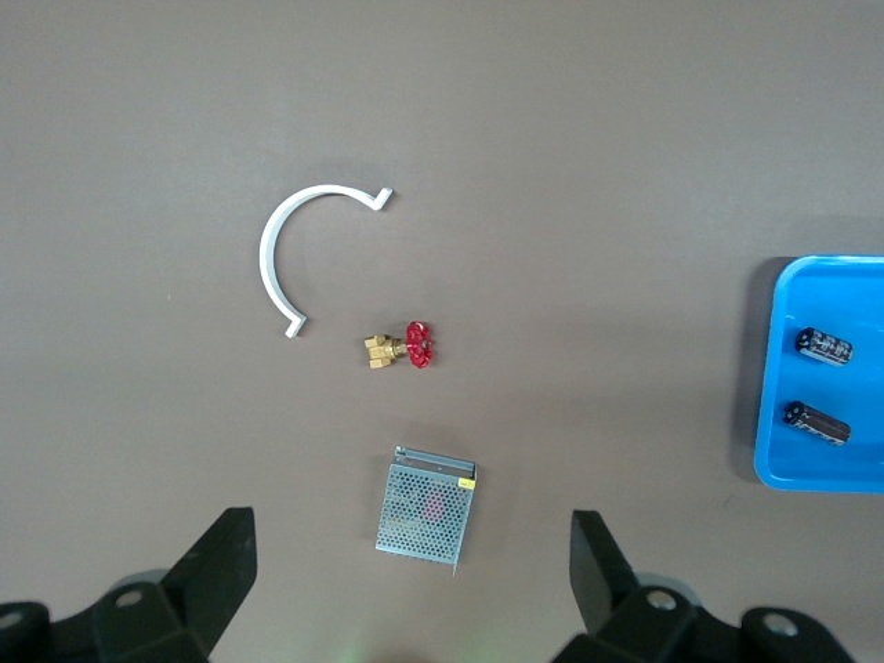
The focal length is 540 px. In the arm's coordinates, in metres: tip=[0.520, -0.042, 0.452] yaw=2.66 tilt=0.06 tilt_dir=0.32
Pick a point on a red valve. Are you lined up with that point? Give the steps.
Red valve: at (419, 341)
Where the gripper would land: (453, 340)
Offset right in the image: about -0.036 m
Offset up in the image: about 0.004 m
Image right, in the arm's axes = (cos(yaw), sin(yaw)) = (cos(2.66), sin(2.66)) = (-0.886, 0.463)
Image up, in the arm's axes = (-sin(yaw), cos(yaw)) = (-0.463, -0.886)
Move = offset right * image right + offset up * image up = -0.036 * (-0.886, 0.463) + 0.004 * (-0.463, -0.886) = (0.030, -0.020) m
Goal = tip + move = (0.520, -0.042) + (0.030, -0.020) = (0.550, -0.062) m
Distance to move = sqrt(0.030^2 + (-0.020)^2) = 0.036 m
Lined up (within 0.02 m)? 0.036 >= 0.02, so no
